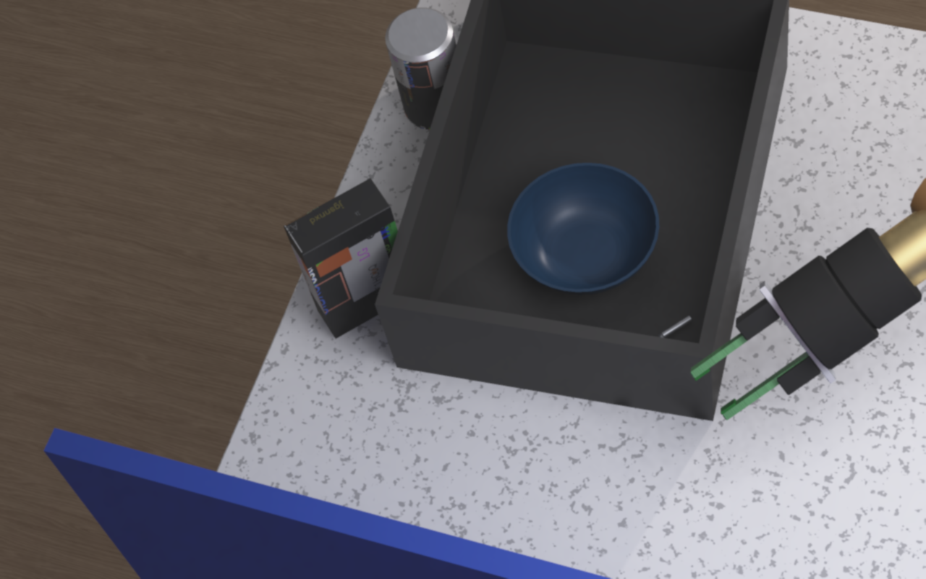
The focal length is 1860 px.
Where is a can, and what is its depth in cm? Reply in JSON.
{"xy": [420, 60], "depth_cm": 177.7}
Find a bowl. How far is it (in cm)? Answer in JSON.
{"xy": [583, 228], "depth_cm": 179.0}
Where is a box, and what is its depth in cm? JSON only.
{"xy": [345, 254], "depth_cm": 167.3}
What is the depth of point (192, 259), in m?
2.798
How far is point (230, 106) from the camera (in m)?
2.934
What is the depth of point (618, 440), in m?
1.681
